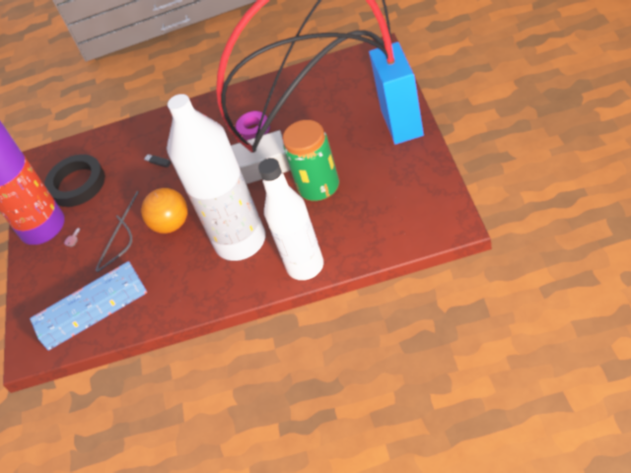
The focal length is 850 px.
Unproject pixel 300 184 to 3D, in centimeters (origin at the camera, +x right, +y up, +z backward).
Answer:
(-2.5, 8.5, -140.1)

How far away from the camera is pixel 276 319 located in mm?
2331

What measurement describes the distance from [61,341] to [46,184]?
13.78 inches

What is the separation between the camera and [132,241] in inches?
57.34

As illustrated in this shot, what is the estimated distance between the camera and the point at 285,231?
1.237 metres

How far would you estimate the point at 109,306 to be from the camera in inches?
53.38

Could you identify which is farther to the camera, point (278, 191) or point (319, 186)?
point (319, 186)

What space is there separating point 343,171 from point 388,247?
0.617 feet

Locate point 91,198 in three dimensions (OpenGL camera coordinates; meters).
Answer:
(-0.411, 0.070, -1.545)

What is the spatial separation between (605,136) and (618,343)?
2.267 feet

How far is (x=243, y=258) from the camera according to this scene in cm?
138.1

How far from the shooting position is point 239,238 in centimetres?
134.4

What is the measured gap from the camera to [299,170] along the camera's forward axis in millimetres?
1369

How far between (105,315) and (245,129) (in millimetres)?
428

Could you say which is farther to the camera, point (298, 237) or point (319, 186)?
point (319, 186)

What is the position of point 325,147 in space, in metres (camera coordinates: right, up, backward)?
(0.016, 0.142, -1.352)

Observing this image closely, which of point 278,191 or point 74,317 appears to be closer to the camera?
point 278,191

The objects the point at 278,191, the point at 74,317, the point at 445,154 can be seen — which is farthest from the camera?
the point at 445,154

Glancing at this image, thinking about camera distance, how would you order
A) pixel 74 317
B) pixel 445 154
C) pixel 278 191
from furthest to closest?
pixel 445 154 → pixel 74 317 → pixel 278 191

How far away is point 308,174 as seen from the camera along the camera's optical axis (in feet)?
4.496

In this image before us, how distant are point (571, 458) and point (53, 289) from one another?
47.50 inches

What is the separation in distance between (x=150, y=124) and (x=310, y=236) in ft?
1.736

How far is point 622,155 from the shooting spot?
96.00 inches
